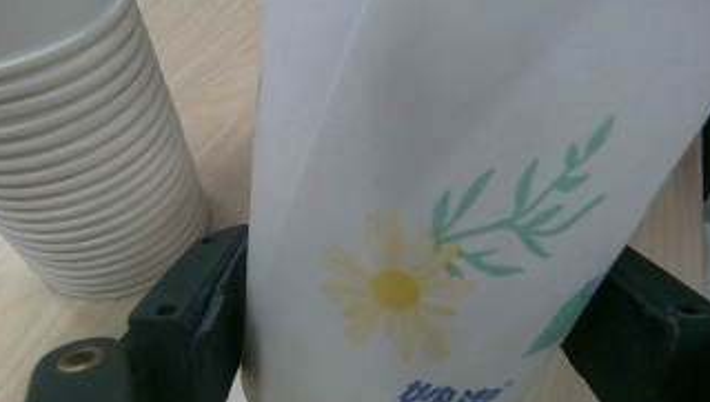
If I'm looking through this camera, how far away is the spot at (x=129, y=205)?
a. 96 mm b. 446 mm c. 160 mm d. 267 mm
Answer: c. 160 mm
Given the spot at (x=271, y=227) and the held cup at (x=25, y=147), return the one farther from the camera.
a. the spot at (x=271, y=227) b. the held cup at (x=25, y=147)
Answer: b. the held cup at (x=25, y=147)
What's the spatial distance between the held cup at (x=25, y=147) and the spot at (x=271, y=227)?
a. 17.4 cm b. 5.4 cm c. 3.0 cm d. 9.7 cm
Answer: d. 9.7 cm
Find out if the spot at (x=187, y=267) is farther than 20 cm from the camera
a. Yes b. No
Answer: b. No
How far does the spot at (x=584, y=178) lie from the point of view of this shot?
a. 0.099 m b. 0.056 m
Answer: b. 0.056 m
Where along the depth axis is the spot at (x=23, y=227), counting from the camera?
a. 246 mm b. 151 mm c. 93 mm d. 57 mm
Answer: b. 151 mm
